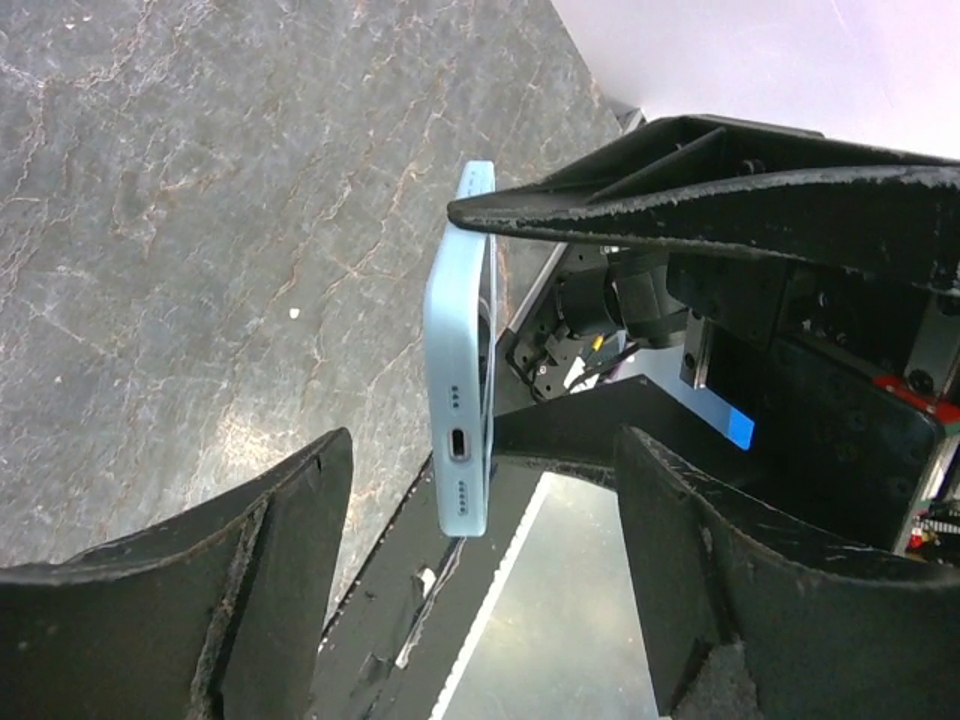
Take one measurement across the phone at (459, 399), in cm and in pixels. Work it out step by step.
Actual span: about 8.1 cm
Edges: (459, 228), (459, 536)
Apparent span = 536 - 228 = 308 px
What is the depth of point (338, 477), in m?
0.13
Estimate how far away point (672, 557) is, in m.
0.10
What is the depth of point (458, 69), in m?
0.52
